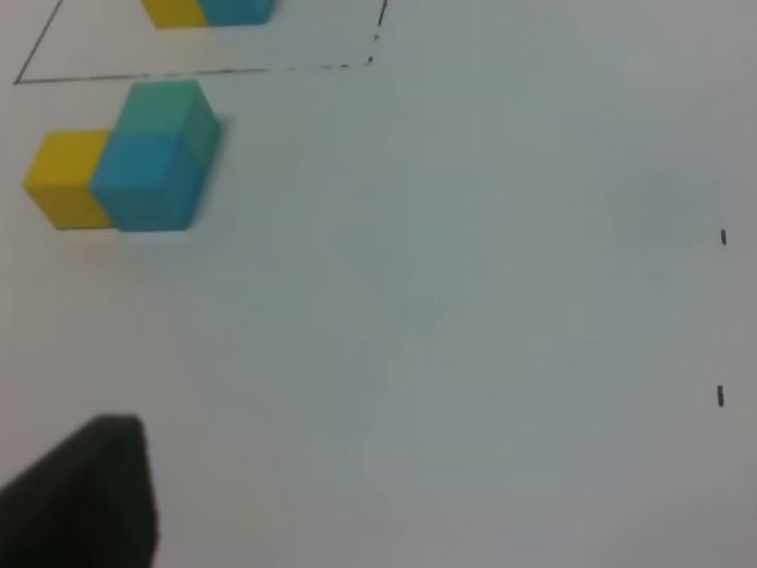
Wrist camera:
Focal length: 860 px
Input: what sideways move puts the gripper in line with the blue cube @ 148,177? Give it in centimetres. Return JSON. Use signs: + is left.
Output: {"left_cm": 13.9}
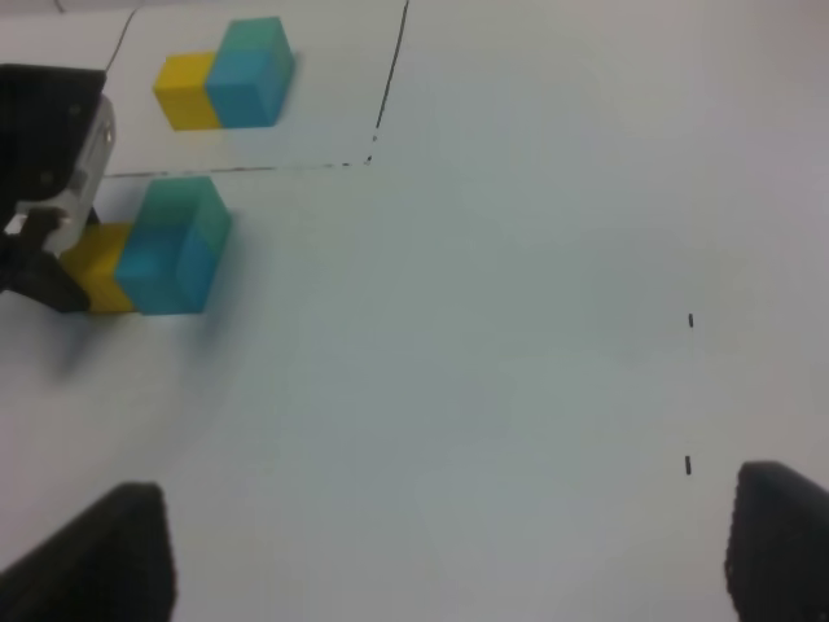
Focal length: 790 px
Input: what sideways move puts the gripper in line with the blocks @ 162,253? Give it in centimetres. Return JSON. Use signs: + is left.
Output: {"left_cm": 14.3}
